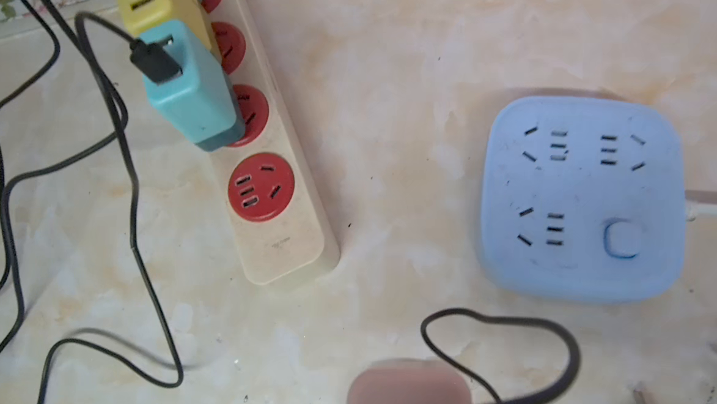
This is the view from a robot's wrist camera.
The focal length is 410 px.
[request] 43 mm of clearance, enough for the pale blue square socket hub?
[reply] no
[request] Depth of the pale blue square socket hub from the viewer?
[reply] 209 mm
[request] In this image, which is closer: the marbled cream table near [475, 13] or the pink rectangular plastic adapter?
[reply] the pink rectangular plastic adapter
